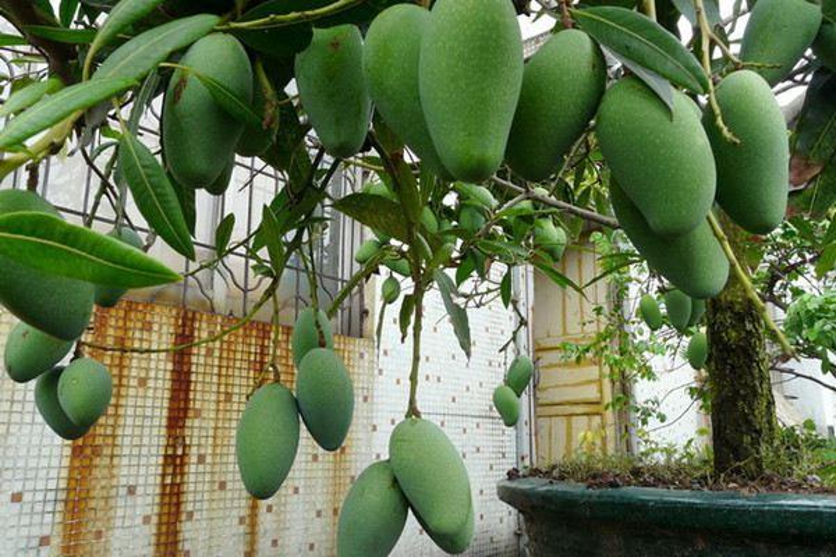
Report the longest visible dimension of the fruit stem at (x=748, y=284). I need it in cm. About 32.2 cm, I think.
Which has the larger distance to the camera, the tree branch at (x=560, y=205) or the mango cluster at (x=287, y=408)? The tree branch is more distant.
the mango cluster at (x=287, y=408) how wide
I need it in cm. Something like 10.8 cm.
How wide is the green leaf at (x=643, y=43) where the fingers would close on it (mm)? I'd say 34 mm.
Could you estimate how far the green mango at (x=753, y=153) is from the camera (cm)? It's about 78.8 cm away.
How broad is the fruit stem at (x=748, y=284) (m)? Roughly 0.008 m.
